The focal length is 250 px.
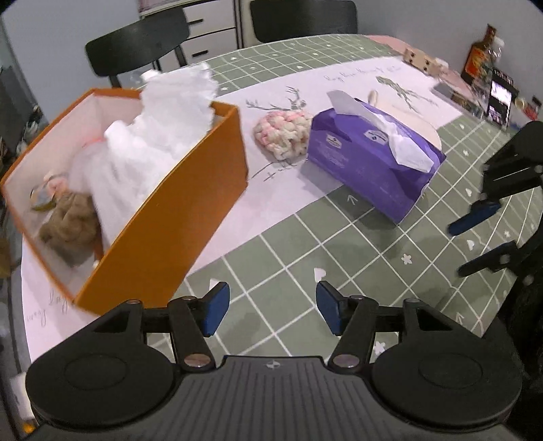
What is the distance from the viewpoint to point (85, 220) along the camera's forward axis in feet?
0.605

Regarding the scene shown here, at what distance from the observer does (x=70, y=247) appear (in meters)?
0.178

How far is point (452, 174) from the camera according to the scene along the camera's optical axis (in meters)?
0.278

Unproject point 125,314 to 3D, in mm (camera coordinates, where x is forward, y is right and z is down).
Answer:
(78, -53, 32)

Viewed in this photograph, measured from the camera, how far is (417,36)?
25.59 inches

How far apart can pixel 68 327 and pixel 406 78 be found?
27.70 inches

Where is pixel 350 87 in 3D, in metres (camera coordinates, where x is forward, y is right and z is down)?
(0.387, 0.142, -0.247)

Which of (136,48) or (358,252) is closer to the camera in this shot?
(358,252)

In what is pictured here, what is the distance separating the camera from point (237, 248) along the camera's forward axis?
0.229 m

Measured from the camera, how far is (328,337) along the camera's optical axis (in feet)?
0.610

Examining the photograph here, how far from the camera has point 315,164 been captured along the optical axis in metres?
0.280

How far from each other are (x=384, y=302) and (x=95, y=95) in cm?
44.9

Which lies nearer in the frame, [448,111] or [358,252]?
[358,252]

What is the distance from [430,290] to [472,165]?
0.788ft

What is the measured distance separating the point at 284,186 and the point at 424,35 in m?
0.971

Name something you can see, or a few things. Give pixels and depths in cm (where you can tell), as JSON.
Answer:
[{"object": "purple tissue pack", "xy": [373, 159]}, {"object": "white runner", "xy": [339, 85], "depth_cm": 38.9}, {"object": "brown plush toy", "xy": [70, 226], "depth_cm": 17.0}, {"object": "green checked cloth", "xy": [305, 244], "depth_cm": 23.0}, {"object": "orange box", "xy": [176, 217]}]

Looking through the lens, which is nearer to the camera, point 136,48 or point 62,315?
point 62,315

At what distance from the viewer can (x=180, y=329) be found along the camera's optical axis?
0.074 meters
